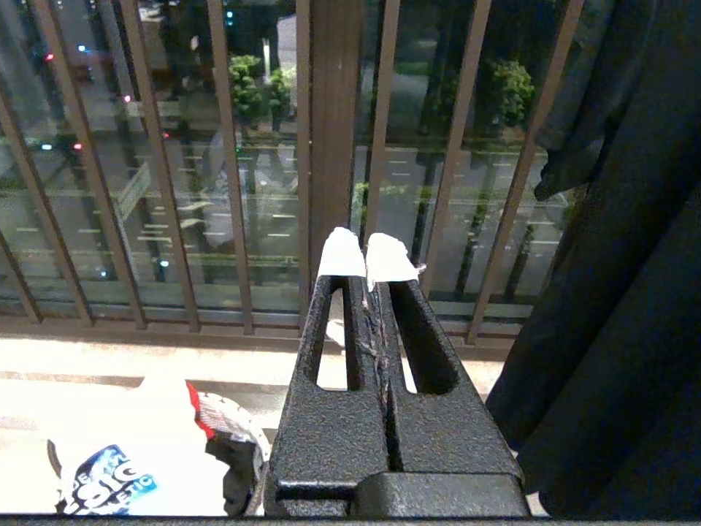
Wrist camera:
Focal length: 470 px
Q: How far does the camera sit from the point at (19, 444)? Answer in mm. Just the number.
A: 1183
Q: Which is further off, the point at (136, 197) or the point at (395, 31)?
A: point at (136, 197)
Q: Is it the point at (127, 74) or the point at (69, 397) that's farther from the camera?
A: point at (69, 397)
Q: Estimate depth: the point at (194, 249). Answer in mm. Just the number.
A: 989
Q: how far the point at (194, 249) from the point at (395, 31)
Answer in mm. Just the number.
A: 583
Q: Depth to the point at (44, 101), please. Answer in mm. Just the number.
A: 766
